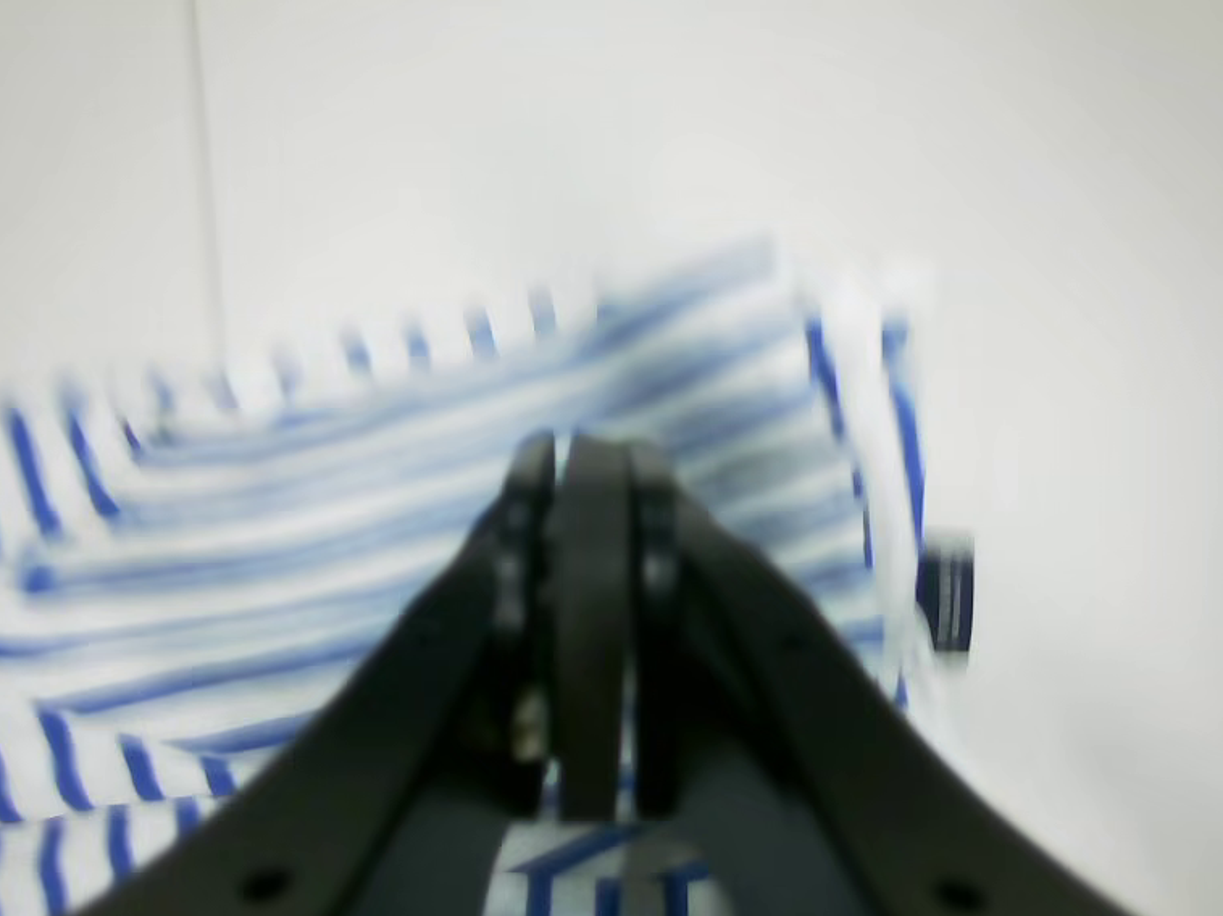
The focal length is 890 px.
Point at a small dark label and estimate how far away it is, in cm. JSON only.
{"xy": [943, 597], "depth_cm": 22.8}
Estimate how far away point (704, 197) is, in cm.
24.5
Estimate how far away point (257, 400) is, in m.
0.24
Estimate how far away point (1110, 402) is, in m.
0.23
